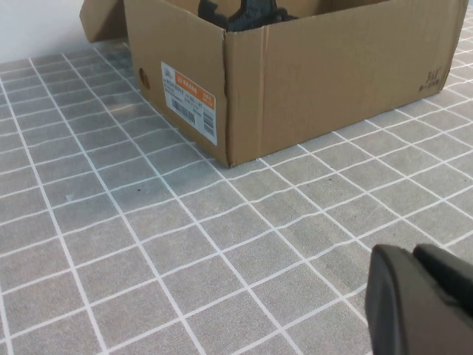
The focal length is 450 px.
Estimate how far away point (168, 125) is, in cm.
49.5
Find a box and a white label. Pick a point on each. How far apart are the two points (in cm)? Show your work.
Box: at (252, 94), depth ≈ 38.8 cm
White label: at (194, 103), depth ≈ 43.1 cm
Offset across the image ≈ 5.4 cm
Depth offset = 43.1 - 38.8 = 4.3 cm
Straight-line distance = √(offset across the image² + depth offset²) = √(5.4² + 4.3²) = 6.9 cm
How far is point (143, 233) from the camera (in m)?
0.350
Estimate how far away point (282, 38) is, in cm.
37.4
